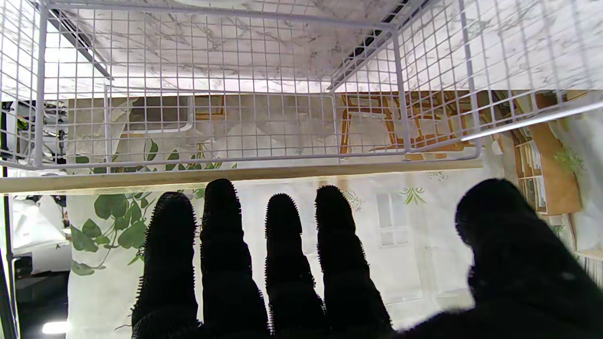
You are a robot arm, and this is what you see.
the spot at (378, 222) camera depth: 72.2 cm
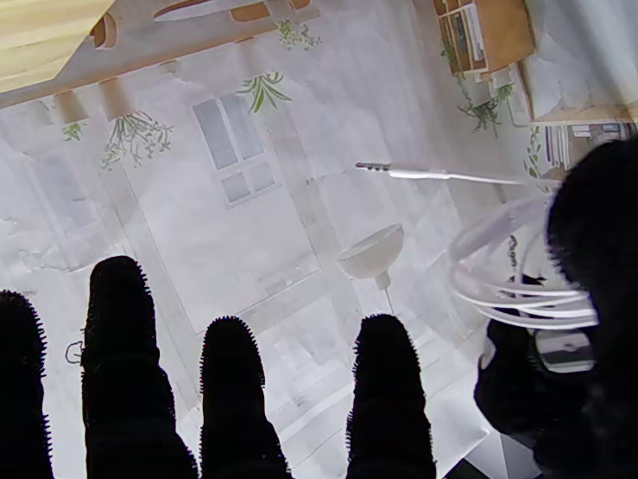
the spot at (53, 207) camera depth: 54.3 cm
